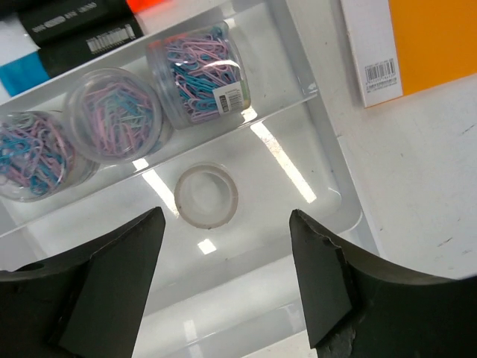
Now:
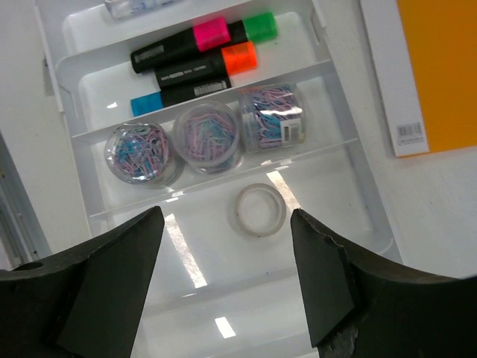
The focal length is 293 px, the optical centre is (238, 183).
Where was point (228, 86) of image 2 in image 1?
[136, 32]
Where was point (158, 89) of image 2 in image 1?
[34, 48]
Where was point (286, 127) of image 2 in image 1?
[222, 97]
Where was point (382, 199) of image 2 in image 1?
[350, 169]
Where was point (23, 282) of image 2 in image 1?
on the gripper
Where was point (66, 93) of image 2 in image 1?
out of view
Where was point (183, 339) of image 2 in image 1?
[147, 338]
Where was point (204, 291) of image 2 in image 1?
[159, 290]
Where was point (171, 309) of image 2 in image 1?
hidden
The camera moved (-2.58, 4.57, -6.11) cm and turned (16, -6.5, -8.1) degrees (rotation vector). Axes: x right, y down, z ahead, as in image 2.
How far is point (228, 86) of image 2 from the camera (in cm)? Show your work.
Match in image 1: (136, 32)
Lens distortion: small
Without the rotation = (136, 32) rotated by (-16, 6.5, 8.1) degrees = (194, 118)
Disparity in x = 194 - 228 = -34 px
Pixels from centre = 194 - 238 = -44 px
Depth = (focal length * move right - pixels from centre * move ahead) / disparity = (293 * (-2.58) - (-44) * (-6.11)) / (-34) = (-755.94 - 268.84) / (-34) = -1024.78 / (-34) = 30.1 cm
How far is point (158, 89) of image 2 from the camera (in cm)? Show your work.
Match in image 1: (34, 48)
Lens distortion: small
Without the rotation = (34, 48) rotated by (-16, 6.5, 8.1) degrees = (107, 122)
Disparity in x = 107 - 158 = -51 px
Pixels from centre = 107 - 238 = -131 px
Depth = (focal length * move right - pixels from centre * move ahead) / disparity = (293 * (-2.58) - (-131) * (-6.11)) / (-51) = (-755.94 - 800.41) / (-51) = -1556.35 / (-51) = 30.5 cm
